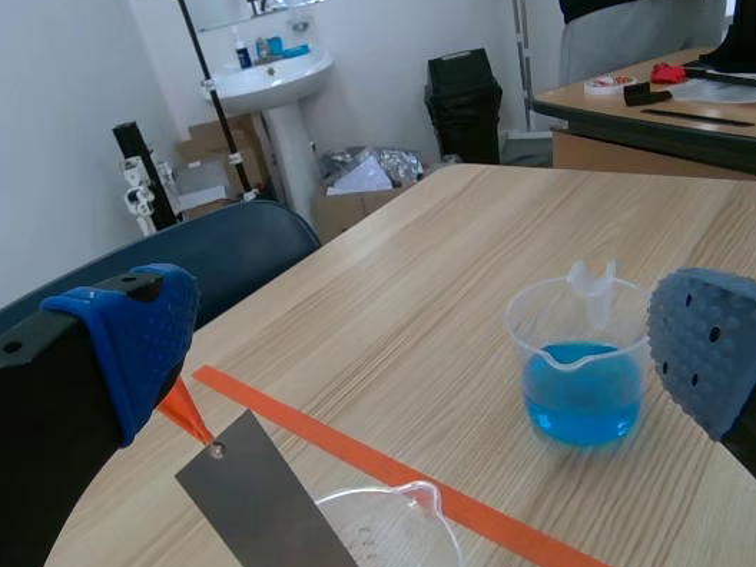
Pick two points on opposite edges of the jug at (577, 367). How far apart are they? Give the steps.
Real size ≈ 12.6 cm
Edges: (577, 262), (577, 444)
Size in pixels = 444 - 262 = 182 px
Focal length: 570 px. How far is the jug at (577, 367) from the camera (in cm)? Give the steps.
Depth = focal length * real size / size in pixels = 570 * 12.6 / 182 = 39.5 cm
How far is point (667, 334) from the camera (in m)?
0.10
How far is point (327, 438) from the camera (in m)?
0.43
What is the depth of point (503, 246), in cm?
63.2
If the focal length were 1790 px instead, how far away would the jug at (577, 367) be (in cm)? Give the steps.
Depth = focal length * real size / size in pixels = 1790 * 12.6 / 182 = 123.9 cm
